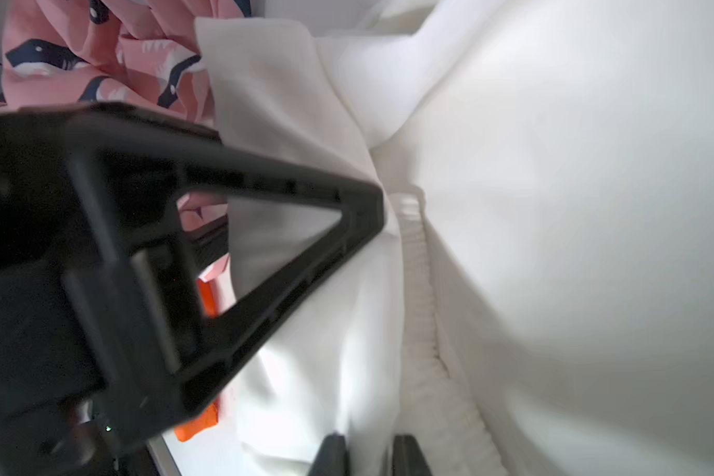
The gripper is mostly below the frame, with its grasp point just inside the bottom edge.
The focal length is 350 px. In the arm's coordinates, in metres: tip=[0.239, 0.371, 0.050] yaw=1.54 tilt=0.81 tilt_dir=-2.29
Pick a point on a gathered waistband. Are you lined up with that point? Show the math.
Gathered waistband: at (427, 323)
Where the gripper would land if it went straight down: (368, 453)
Gap right in the image ≈ -0.002 m
Gap up in the image ≈ 0.029 m
Image right, in the arm's axes = (cos(yaw), sin(yaw)) = (cos(1.54), sin(1.54)) = (0.031, 1.000)
Image up, in the arm's axes = (-sin(yaw), cos(yaw)) = (-1.000, 0.031)
Move = gap right × image right + gap up × image up = -0.002 × (0.031, 1.000) + 0.029 × (-1.000, 0.031) = (-0.029, -0.001) m
Target = tip + move = (0.239, 0.371) + (-0.029, -0.001) = (0.210, 0.370) m
Distance to move = √((-0.029)² + (-0.001)²) = 0.029 m
Lined up (within 0.02 m)? 0.029 ≥ 0.02, so no
